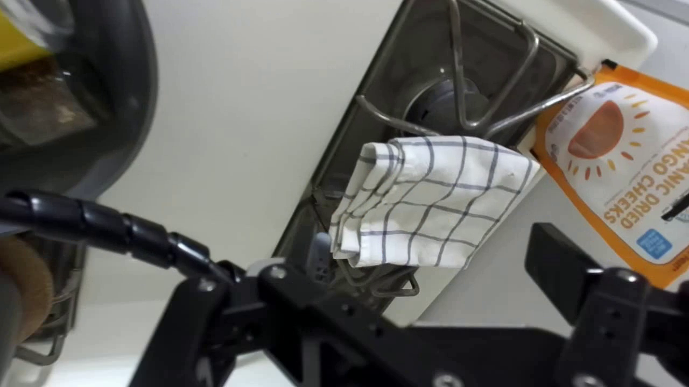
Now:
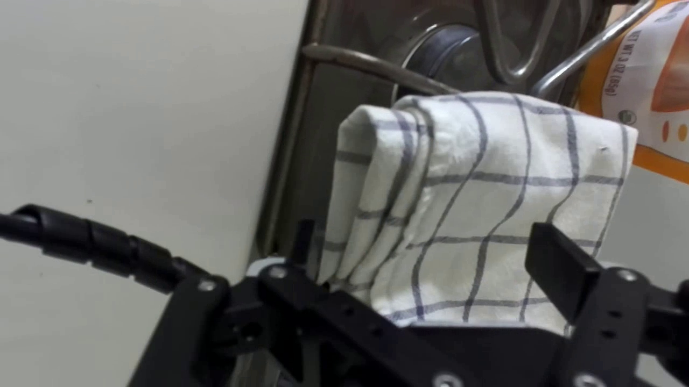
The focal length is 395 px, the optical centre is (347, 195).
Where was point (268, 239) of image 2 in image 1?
[317, 180]
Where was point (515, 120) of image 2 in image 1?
[457, 155]
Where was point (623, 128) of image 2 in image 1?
[530, 162]
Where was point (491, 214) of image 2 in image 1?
[433, 196]
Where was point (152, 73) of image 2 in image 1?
[281, 105]
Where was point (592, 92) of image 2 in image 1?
[542, 124]
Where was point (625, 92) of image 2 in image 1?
[558, 133]
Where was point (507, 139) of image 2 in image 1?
[446, 167]
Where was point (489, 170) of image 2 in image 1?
[432, 179]
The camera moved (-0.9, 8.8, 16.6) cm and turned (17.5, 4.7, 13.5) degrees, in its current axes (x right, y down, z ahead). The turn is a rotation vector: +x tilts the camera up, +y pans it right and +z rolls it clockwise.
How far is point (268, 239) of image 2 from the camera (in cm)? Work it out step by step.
Match in image 1: (317, 180)
Lens distortion: small
With the camera's turn undone = (317, 180) rotated by (-17.5, -4.7, -13.5) degrees = (294, 315)
Disparity in y = 315 − 239 = 76 px
Pixels from centre = 315 − 195 = 120 px
Depth = (focal length × move down − pixels from centre × move ahead) ÷ disparity = (395 × 8.8 − 120 × 16.6) ÷ 76 = (3476 − 1992) ÷ 76 = 1484 ÷ 76 = 19.5 cm
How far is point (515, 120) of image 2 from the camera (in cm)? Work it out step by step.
Match in image 1: (457, 155)
Lens distortion: small
With the camera's turn undone = (457, 155) rotated by (-17.5, -4.7, -13.5) degrees = (425, 255)
Disparity in y = 255 − 120 = 135 px
Pixels from centre = 255 − 195 = 60 px
Depth = (focal length × move down − pixels from centre × move ahead) ÷ disparity = (395 × 8.8 − 60 × 16.6) ÷ 135 = (3476 − 996) ÷ 135 = 2480 ÷ 135 = 18.4 cm
